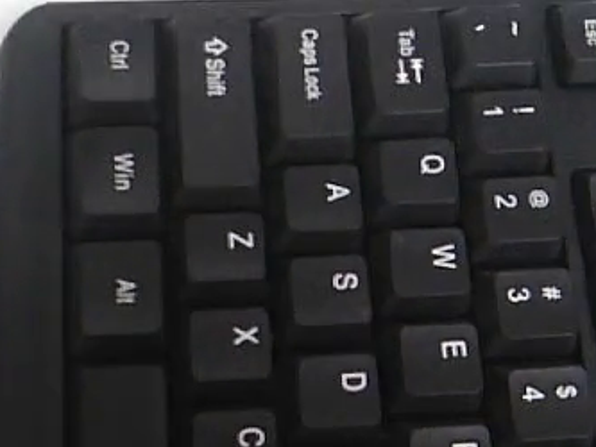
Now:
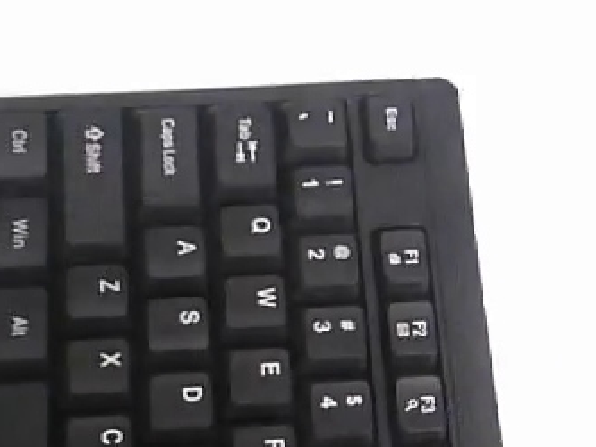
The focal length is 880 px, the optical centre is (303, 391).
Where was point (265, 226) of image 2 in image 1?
[438, 165]
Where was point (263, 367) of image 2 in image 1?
[445, 347]
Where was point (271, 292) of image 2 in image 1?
[449, 250]
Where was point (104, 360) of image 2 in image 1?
[238, 336]
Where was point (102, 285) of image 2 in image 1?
[232, 239]
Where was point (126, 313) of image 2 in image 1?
[263, 276]
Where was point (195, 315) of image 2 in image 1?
[353, 279]
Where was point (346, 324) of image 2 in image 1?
[550, 292]
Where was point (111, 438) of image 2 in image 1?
[251, 440]
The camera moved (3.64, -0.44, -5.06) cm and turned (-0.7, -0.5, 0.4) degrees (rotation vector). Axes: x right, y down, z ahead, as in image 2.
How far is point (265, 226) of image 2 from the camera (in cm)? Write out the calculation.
Match in image 1: (438, 165)
Lens distortion: small
Without the rotation = (438, 165) rotated by (0.7, 0.5, -0.4) degrees = (445, 152)
Disparity in x = 445 − 265 = 180 px
Pixels from centre = 445 − 303 = 142 px
Depth = (focal length × move right − pixels from centre × move ahead) ÷ disparity = (880 × 3.64 − 142 × (-5.06)) ÷ 180 = (3203.2 − (-718.52)) ÷ 180 = 3921.72 ÷ 180 = 21.8 cm
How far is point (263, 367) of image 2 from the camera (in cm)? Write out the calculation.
Match in image 1: (445, 347)
Lens distortion: small
Without the rotation = (445, 347) rotated by (0.7, 0.5, -0.4) degrees = (453, 335)
Disparity in x = 453 − 263 = 190 px
Pixels from centre = 453 − 303 = 150 px
Depth = (focal length × move right − pixels from centre × move ahead) ÷ disparity = (880 × 3.64 − 150 × (-5.06)) ÷ 190 = (3203.2 − (-759)) ÷ 190 = 3962.2 ÷ 190 = 20.9 cm
